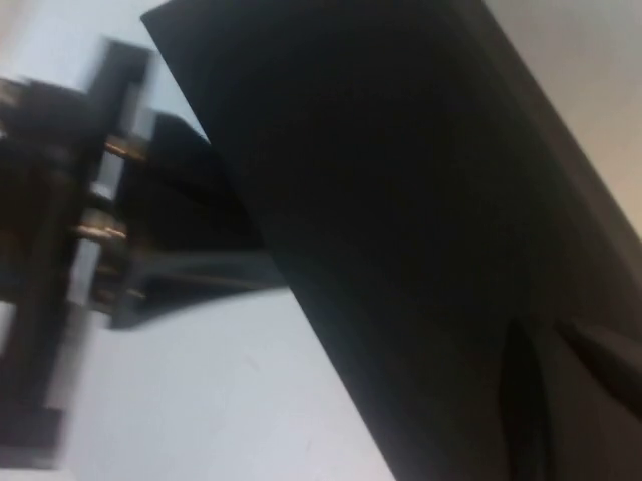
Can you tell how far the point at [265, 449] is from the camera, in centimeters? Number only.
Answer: 25.9
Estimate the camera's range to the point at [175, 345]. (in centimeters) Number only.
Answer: 28.0
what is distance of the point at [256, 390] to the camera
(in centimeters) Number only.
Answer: 25.5
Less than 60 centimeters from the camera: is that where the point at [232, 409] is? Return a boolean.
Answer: True
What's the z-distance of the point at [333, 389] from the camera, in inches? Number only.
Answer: 9.2
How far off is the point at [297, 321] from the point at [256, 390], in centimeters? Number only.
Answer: 4.0
